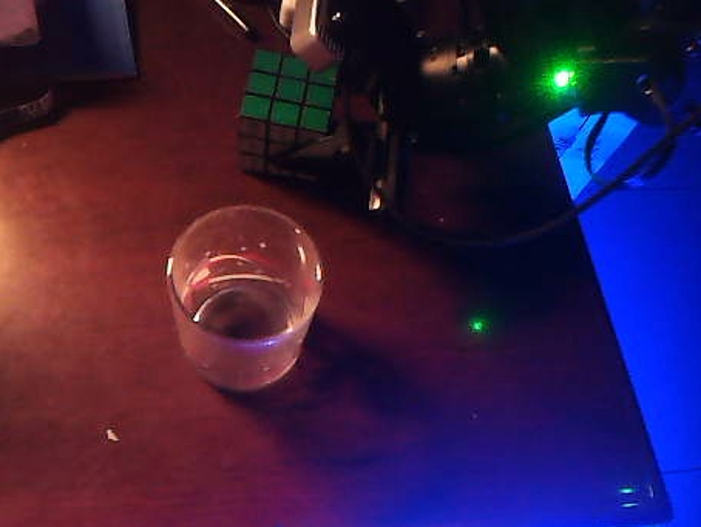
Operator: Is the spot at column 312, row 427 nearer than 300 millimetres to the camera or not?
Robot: nope
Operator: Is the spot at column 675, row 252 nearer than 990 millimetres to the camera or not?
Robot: nope
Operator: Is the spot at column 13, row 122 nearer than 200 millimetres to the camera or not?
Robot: nope
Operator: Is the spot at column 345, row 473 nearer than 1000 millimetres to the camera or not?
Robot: yep
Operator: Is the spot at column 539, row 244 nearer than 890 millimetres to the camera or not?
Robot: yep
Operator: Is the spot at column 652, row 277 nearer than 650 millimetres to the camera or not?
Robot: nope
